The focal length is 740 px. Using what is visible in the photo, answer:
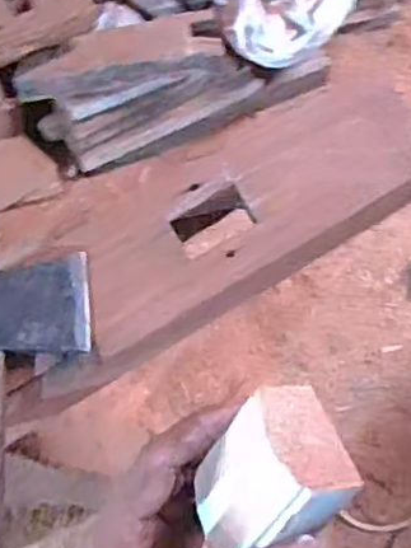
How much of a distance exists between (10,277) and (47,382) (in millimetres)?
78

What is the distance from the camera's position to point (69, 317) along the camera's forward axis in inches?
21.45

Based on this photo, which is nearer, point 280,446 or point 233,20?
point 280,446

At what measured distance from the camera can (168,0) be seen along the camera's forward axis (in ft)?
4.576

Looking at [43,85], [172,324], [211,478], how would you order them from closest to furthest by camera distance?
[211,478] → [172,324] → [43,85]

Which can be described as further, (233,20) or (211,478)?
(233,20)

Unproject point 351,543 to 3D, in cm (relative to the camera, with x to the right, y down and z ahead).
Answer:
(24.8, 44.8, 130.1)

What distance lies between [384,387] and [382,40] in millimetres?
793

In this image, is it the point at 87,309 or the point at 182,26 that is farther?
the point at 182,26

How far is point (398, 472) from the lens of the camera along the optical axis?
135.7 cm

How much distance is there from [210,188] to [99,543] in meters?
0.286

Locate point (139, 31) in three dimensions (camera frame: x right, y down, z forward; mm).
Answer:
(-119, -431, 1296)

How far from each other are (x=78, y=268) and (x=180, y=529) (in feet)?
0.751

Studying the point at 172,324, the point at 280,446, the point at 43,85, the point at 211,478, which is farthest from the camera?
the point at 43,85

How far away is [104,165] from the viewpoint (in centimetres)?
141.9

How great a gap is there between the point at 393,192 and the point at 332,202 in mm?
46

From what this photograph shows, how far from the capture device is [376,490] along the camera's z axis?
1348 millimetres

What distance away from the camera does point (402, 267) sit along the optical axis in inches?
57.51

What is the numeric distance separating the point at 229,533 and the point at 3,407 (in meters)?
0.230

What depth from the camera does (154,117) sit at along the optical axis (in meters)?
1.403

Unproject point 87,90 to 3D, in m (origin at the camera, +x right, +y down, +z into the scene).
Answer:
(-0.211, -0.326, 1.318)

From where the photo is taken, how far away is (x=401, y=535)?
1286 mm

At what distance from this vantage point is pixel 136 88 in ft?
4.440
